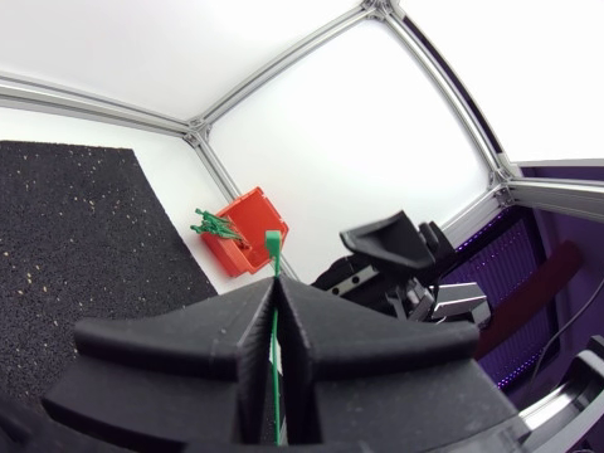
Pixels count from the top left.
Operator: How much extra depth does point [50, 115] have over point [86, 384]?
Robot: 28.3 cm
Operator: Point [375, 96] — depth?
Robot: 77.7 cm
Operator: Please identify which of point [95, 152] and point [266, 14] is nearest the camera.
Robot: Point [95, 152]
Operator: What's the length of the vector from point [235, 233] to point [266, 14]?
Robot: 52.6 cm
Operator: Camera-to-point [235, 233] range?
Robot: 59.6 cm
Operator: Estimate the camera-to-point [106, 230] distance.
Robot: 33.2 cm
